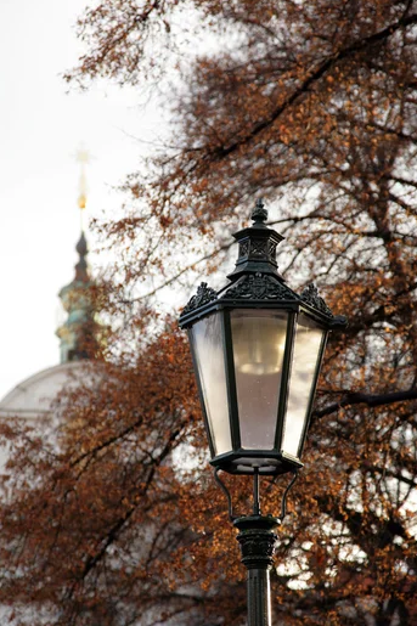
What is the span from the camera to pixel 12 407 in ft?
202

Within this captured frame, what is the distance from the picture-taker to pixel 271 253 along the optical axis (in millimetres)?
8423

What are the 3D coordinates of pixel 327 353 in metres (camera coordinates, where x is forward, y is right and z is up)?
(18.62, 1.08, -0.37)

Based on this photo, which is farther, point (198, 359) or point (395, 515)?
point (395, 515)

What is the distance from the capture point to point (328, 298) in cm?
1950

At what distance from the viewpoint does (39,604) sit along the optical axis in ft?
87.4

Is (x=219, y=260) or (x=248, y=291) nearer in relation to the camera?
(x=248, y=291)

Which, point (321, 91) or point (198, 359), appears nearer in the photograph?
point (198, 359)

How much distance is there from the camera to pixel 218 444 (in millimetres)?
7782

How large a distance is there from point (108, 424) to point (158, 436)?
1.45m

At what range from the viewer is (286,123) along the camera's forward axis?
62.3ft

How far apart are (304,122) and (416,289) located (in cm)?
191

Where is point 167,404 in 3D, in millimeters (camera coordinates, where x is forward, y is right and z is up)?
(21492, -434, -958)

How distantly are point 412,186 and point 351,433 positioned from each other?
3.49m

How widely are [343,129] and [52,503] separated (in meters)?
5.60

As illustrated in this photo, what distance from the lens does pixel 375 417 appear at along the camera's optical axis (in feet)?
61.1

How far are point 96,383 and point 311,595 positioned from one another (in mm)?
6213

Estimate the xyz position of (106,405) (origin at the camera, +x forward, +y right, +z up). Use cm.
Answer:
(2504, -125, -113)

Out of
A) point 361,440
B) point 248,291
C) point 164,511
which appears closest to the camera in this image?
point 248,291

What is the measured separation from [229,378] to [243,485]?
409 inches

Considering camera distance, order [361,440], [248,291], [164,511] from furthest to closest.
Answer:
[164,511] → [361,440] → [248,291]

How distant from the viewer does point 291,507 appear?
18.9 metres

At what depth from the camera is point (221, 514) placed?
58.9ft
